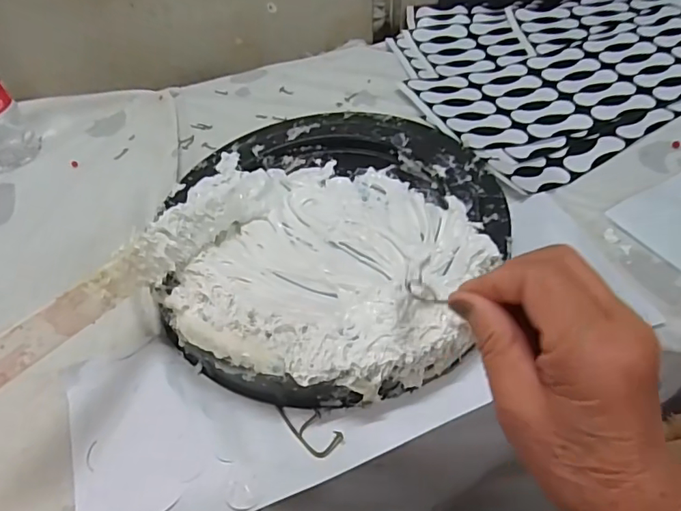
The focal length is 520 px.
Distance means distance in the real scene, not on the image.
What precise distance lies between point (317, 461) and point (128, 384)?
0.481 ft

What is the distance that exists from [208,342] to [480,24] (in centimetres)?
57.7

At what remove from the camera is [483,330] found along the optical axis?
23.7 cm

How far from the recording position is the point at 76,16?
0.587 m

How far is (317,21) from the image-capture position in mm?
664

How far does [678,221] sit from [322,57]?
17.53 inches

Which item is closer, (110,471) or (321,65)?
(110,471)

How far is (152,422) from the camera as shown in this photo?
1.132 ft

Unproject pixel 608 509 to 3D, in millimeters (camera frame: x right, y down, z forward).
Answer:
(103, 98, 199)

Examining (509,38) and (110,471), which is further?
(509,38)

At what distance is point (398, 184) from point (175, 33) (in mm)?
372

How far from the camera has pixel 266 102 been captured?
603mm

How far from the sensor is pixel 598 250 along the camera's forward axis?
16.54 inches

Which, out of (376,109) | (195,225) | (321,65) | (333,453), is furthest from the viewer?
(321,65)

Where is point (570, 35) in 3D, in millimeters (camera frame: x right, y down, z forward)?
(293, -280, 660)

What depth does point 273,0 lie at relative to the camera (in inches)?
25.12

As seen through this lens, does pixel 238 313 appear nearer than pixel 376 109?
Yes

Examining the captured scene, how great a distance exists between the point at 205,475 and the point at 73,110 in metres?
0.496

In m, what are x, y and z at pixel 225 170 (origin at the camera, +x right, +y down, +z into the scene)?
(-0.102, -0.075, 0.457)

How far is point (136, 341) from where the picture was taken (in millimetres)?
382

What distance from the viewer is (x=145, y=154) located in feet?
1.795

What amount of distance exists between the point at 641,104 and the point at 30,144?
673 mm

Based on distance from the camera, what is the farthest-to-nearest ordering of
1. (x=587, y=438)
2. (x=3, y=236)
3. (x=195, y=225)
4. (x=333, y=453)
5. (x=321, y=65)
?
(x=321, y=65) → (x=3, y=236) → (x=195, y=225) → (x=333, y=453) → (x=587, y=438)
